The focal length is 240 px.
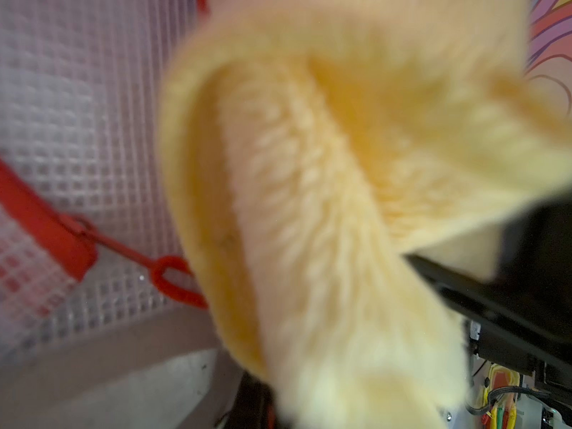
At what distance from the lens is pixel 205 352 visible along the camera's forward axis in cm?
8.1

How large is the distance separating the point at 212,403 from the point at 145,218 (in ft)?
0.218

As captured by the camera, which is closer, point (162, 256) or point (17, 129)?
point (17, 129)

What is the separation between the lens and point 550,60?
1.613 feet

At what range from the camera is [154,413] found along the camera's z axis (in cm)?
7.0

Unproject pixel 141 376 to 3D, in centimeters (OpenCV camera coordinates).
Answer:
(-4.2, 4.4, 6.6)

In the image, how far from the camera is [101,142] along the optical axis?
54 millimetres

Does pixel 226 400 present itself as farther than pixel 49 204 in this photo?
Yes

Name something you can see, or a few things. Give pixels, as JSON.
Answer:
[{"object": "cloth", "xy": [331, 185]}]

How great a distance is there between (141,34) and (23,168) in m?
0.041

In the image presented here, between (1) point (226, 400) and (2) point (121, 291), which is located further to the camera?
(1) point (226, 400)

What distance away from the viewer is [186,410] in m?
0.077

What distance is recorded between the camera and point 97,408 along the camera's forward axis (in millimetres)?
59

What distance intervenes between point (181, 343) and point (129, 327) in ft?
0.057

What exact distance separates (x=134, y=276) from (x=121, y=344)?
1.7cm

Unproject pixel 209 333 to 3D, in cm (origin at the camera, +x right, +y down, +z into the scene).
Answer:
(-2.7, 3.9, 8.1)

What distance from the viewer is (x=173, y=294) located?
68 mm

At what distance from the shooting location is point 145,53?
5.9 centimetres
